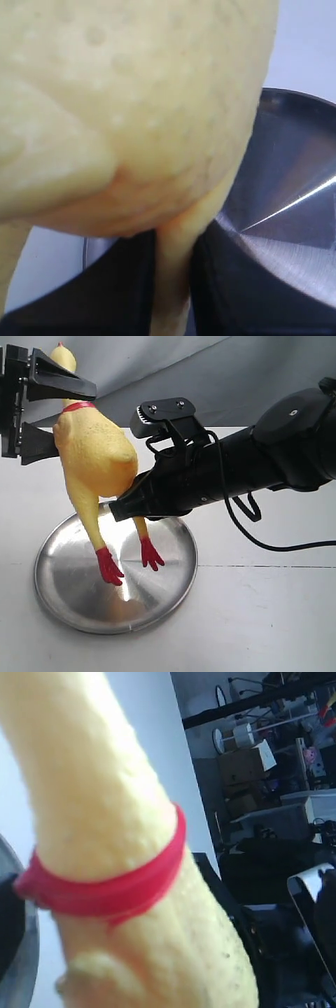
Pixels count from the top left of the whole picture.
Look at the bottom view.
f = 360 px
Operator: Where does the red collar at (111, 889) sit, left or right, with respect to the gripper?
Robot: left
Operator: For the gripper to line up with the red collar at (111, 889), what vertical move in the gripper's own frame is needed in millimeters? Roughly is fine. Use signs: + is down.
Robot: -24
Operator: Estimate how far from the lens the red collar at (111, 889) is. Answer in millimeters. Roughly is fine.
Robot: 88
